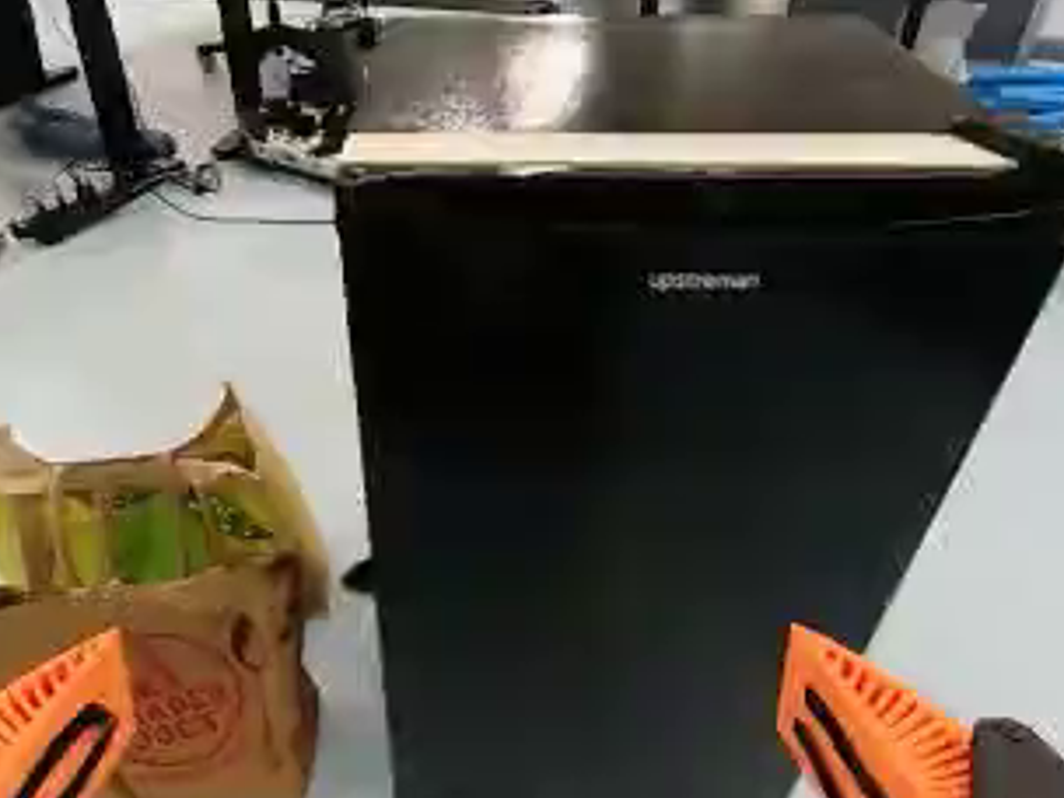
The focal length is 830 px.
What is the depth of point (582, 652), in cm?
77.2
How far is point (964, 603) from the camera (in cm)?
122.3
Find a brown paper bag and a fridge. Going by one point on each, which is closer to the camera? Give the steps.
Brown paper bag: pixel (183, 652), depth: about 90.0 cm
Fridge: pixel (691, 509), depth: about 64.9 cm
Comparison: 64.9 < 90.0
Closer: fridge
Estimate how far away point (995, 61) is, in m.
2.890
